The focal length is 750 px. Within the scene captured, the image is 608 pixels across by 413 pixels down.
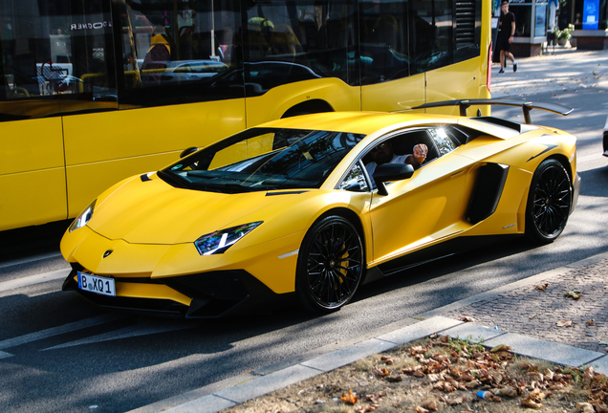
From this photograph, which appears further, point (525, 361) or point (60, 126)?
point (60, 126)

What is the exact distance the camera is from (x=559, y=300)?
5.14 meters

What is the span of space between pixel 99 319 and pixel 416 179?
2568 mm

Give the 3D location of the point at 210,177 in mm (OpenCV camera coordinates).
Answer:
(-711, -223, 5734)

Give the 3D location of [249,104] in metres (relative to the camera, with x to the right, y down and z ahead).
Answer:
(-0.64, -1.20, 8.88)

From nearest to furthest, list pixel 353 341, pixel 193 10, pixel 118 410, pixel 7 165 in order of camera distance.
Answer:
pixel 118 410
pixel 353 341
pixel 7 165
pixel 193 10

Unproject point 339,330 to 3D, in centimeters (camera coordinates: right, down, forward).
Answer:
(24, 81, 494)

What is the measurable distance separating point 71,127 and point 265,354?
12.8 ft

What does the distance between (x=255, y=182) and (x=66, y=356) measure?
1762 millimetres

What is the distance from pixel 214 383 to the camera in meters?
4.07

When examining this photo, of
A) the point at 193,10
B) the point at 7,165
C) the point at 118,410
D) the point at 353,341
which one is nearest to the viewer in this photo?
the point at 118,410

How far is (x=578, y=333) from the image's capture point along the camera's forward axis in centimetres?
447

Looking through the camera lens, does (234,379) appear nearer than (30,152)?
Yes

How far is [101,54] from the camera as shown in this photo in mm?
7707

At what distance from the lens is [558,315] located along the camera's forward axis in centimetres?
483

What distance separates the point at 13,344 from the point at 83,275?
0.61 meters

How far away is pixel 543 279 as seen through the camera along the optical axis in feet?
18.6

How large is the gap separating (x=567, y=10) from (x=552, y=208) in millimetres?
41604

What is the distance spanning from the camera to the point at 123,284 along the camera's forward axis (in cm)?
479

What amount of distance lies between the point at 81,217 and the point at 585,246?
4.45 m

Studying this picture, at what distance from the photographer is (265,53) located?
29.5 feet

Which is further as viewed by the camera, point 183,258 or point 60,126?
point 60,126

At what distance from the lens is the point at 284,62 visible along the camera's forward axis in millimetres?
9164
